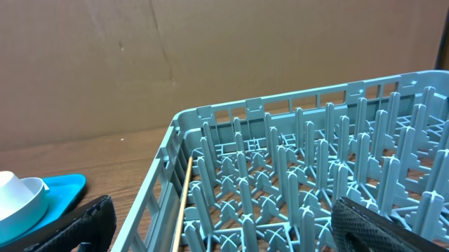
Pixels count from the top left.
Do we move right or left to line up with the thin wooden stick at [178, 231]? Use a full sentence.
From the hand's current position, the thin wooden stick at [178, 231] is to the left.

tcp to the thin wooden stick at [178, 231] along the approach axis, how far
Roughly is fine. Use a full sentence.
The thin wooden stick at [178, 231] lies ahead of the gripper tips, along the gripper axis, by 13 cm.

